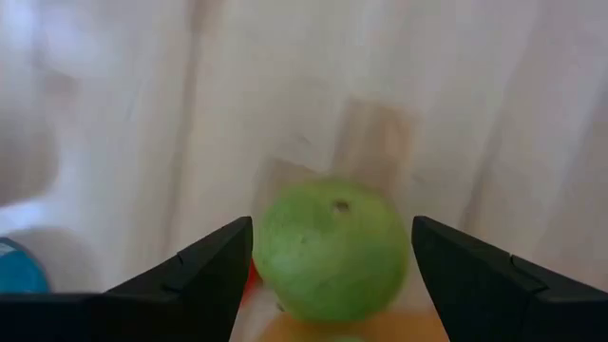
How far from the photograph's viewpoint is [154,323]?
4.9 centimetres

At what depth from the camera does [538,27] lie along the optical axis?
0.165 metres

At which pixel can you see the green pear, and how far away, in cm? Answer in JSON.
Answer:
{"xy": [332, 249], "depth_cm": 13.0}

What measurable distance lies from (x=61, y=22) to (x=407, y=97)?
23.0 cm

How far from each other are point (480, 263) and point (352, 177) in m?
0.123

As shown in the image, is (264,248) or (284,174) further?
(284,174)

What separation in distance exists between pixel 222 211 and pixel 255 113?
0.069 m

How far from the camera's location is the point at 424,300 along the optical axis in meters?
0.199

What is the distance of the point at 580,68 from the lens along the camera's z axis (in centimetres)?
16.6

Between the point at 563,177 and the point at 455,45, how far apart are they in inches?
3.88

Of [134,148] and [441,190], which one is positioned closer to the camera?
[441,190]

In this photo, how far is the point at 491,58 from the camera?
0.171 m

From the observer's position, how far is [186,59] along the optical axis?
195 mm

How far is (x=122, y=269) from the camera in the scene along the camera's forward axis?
0.744 feet

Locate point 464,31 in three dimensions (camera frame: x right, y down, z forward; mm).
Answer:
(88, -80, 171)

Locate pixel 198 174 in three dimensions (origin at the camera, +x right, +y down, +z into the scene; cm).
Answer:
(-7.3, 0.0, 20.6)

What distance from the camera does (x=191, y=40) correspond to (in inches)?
7.57
